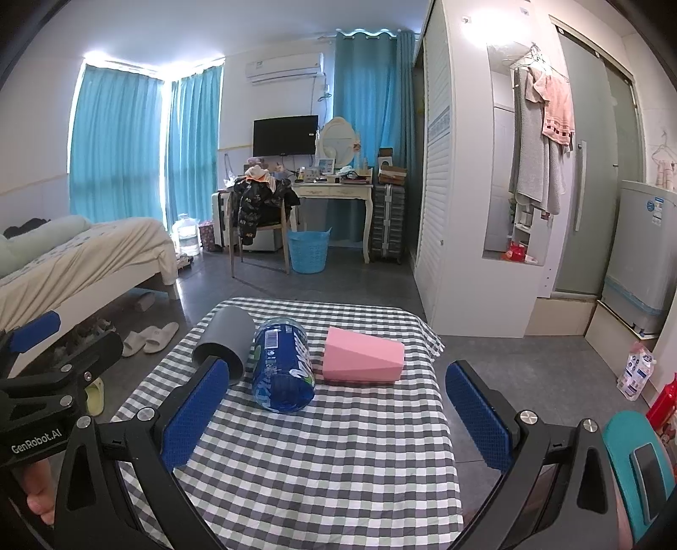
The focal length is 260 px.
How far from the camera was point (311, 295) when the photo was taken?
1.725 m

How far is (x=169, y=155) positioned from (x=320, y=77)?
7.585 feet

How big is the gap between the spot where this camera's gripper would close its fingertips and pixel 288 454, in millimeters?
170

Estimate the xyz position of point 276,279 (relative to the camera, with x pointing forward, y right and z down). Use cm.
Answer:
(197.8, -46.8, -3.0)

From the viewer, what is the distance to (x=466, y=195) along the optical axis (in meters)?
1.010

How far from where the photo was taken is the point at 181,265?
214.9 cm

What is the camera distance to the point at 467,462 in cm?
58.7

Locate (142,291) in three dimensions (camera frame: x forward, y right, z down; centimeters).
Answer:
(157.6, -148.0, 6.1)

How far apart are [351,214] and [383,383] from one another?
8.005 feet

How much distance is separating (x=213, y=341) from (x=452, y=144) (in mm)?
1164

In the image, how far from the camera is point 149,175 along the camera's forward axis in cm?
259.3

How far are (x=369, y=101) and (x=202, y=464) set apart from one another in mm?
2924

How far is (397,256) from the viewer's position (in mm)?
2355

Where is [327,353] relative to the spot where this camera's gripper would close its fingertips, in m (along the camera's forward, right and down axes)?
(0.172, -0.013, 0.047)

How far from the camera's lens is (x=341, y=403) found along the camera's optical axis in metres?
0.287

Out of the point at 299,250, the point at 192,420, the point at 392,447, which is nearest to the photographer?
the point at 192,420

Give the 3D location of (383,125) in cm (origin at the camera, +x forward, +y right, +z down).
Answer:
(228.1, 46.9, -161.1)

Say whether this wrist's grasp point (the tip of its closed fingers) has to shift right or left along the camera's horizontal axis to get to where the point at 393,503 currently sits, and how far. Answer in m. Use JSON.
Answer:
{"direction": "right", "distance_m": 0.049}

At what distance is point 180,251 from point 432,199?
243.7 centimetres

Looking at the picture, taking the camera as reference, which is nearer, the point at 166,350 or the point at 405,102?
the point at 166,350

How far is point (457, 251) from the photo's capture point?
111.7 cm

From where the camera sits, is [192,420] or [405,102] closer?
[192,420]

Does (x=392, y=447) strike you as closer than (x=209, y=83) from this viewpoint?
Yes

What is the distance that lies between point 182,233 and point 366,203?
193.6cm

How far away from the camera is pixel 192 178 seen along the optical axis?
2.925 m

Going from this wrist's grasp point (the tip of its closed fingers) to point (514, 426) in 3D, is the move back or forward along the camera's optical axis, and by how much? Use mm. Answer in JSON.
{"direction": "back", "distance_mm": 73}

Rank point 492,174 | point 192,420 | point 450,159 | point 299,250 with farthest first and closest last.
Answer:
point 299,250 → point 450,159 → point 492,174 → point 192,420
